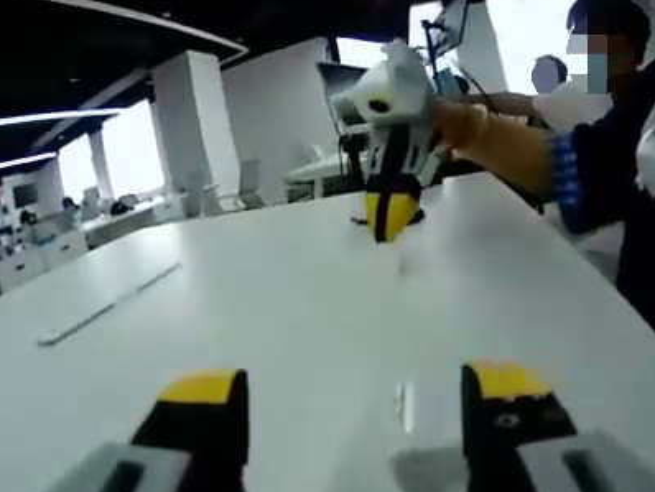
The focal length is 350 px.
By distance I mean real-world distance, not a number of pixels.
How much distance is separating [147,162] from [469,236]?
19.589ft

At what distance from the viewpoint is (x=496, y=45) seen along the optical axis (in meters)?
3.663

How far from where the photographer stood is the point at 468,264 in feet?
1.076

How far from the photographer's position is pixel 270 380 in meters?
0.226

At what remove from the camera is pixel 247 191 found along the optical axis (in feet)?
11.633

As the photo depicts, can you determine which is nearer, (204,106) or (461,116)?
(461,116)

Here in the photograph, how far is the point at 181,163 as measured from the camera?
4.366 m

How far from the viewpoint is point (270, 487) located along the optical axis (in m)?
0.137

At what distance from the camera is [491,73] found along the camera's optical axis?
3.830 metres

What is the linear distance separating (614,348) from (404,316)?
16.2 cm

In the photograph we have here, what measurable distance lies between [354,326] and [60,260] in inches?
96.86

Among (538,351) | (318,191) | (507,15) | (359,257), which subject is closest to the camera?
(538,351)

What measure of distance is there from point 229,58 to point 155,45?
140.0 cm

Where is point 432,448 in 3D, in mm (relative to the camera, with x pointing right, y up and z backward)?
(48, -99, -141)

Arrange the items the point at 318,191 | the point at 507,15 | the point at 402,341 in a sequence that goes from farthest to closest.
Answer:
the point at 507,15
the point at 318,191
the point at 402,341

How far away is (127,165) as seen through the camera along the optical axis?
5.378 m

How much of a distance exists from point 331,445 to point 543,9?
5336mm

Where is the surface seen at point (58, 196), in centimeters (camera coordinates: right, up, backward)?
(-541.5, 80.1, -535.7)

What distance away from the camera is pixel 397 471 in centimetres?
13.3

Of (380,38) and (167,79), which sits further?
(167,79)

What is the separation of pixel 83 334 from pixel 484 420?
0.451 meters

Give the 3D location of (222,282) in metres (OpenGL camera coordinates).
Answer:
(-0.140, -0.050, -0.452)

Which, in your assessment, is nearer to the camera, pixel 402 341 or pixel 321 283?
pixel 402 341
